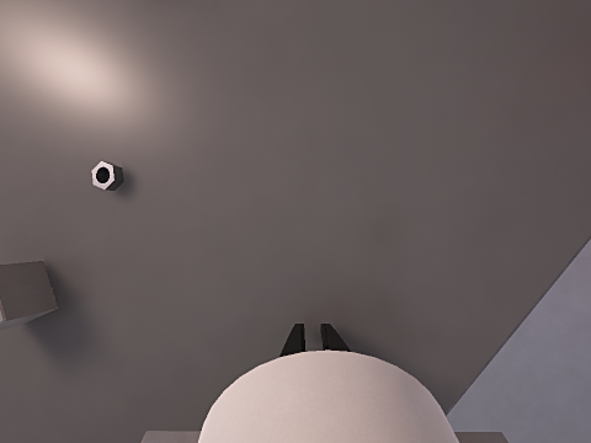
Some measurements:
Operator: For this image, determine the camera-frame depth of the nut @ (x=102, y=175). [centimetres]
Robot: The depth is 21.6 centimetres.
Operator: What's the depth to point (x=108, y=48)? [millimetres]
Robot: It's about 221 millimetres away.
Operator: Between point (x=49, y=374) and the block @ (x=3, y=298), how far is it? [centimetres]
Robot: Somewhere around 6.7 centimetres.
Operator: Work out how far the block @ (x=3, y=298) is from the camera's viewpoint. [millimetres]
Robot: I'd estimate 196 millimetres.
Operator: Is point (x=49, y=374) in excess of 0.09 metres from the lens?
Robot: yes
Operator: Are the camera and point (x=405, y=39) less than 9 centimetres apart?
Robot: no
